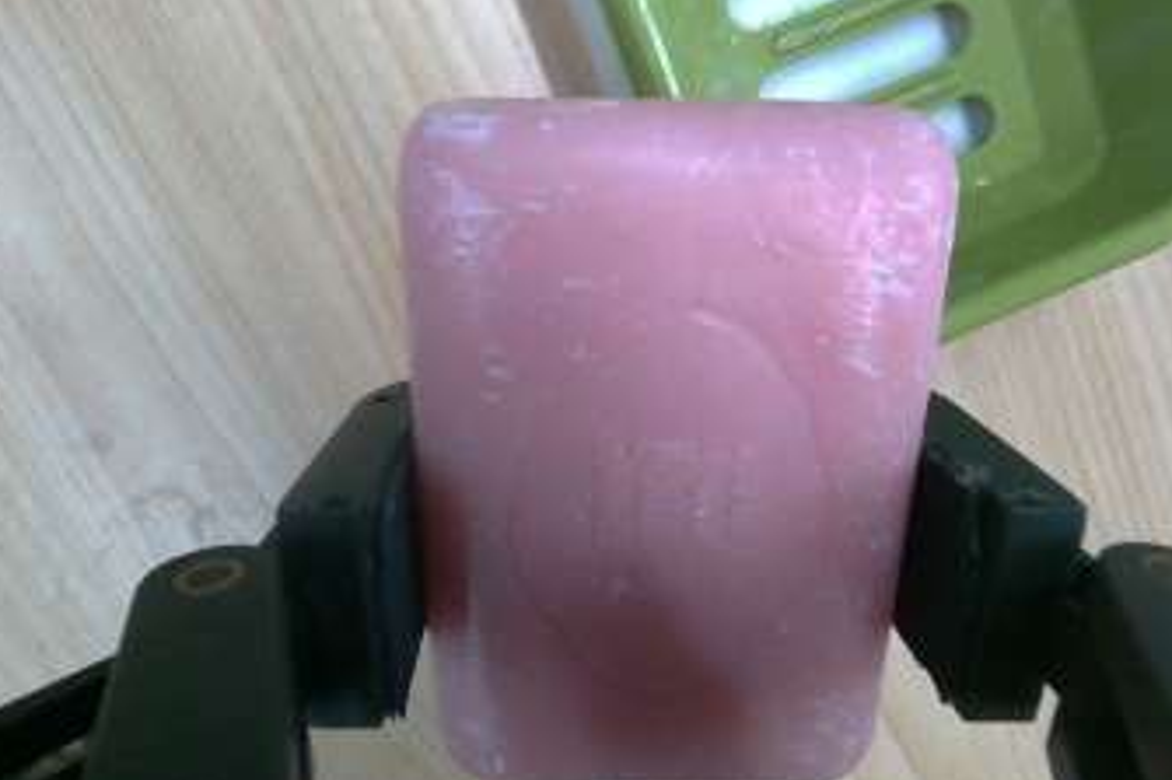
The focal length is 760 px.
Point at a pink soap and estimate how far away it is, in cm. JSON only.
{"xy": [673, 257], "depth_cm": 5.9}
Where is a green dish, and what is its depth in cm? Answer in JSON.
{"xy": [1103, 75], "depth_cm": 12.8}
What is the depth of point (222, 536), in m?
0.152
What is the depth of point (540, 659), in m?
0.072
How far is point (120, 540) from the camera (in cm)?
15.0
